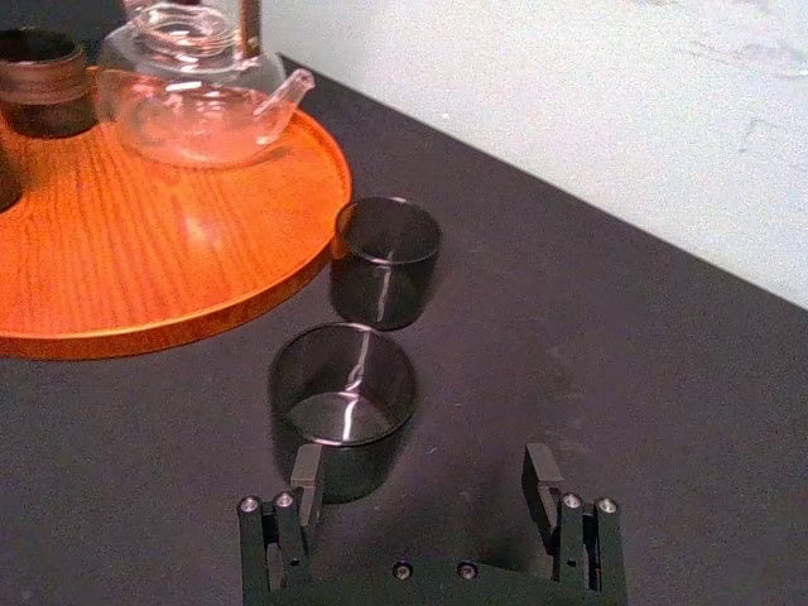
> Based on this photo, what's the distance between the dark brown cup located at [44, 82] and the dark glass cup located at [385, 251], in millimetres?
281 mm
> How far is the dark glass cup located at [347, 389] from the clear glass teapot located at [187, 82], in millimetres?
252 mm
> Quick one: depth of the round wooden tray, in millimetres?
318 mm
